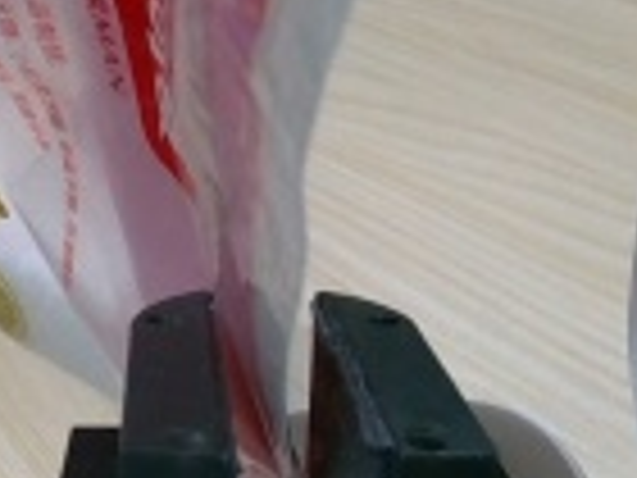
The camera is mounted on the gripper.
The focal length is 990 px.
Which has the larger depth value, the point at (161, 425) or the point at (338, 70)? The point at (338, 70)
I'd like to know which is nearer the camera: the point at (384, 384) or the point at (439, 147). The point at (384, 384)
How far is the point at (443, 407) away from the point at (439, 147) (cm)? Approx. 33.5 centimeters
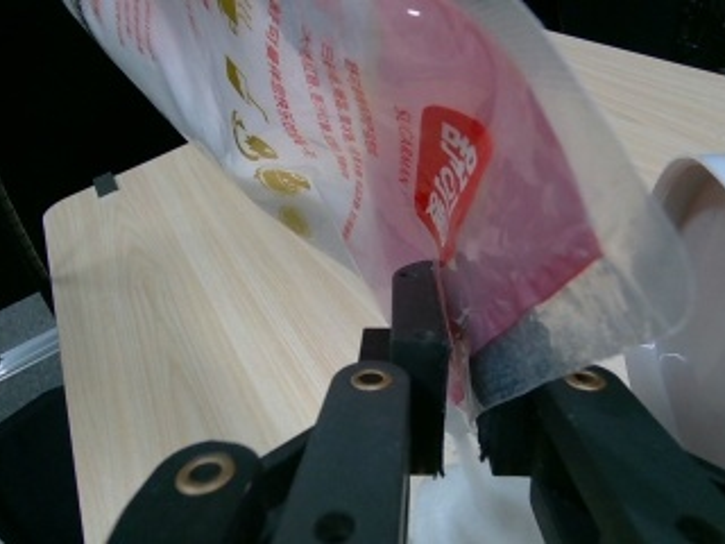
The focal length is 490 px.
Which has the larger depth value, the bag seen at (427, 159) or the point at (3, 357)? The point at (3, 357)
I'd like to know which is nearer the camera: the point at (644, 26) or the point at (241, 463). The point at (241, 463)
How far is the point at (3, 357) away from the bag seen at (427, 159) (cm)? Approx. 152.2 centimeters
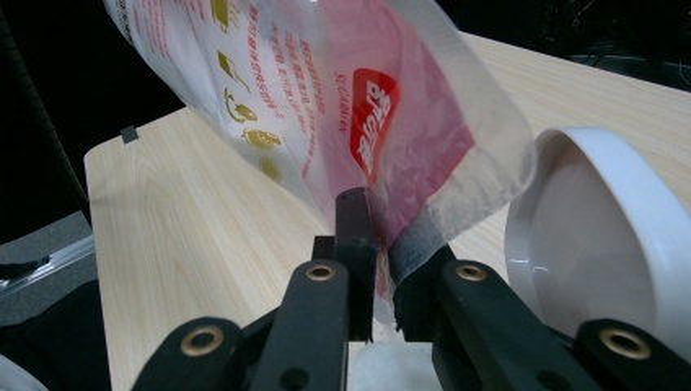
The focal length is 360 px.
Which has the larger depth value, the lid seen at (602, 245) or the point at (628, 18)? The point at (628, 18)
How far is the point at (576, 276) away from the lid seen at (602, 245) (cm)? Approx. 1.8 centimeters
